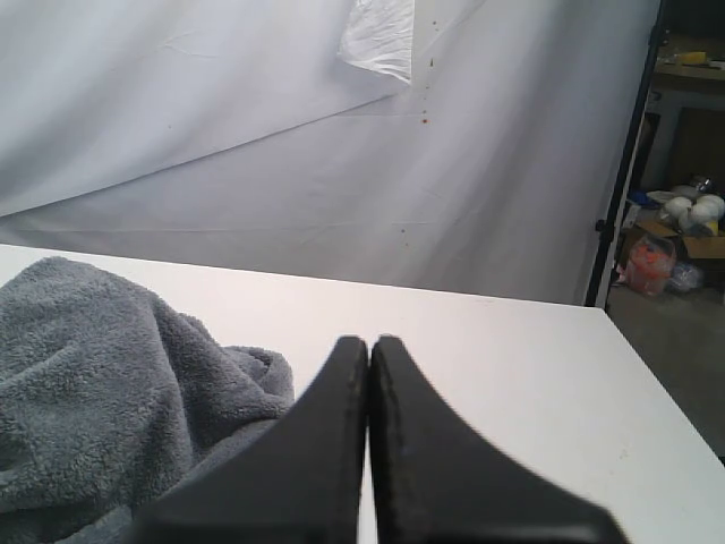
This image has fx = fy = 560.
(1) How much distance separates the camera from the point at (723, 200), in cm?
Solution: 294.7cm
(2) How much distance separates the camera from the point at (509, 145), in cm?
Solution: 119.1cm
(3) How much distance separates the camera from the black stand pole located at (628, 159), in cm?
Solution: 117.9cm
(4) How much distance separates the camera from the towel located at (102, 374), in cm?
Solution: 32.8cm
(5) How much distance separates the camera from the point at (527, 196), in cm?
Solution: 122.6cm
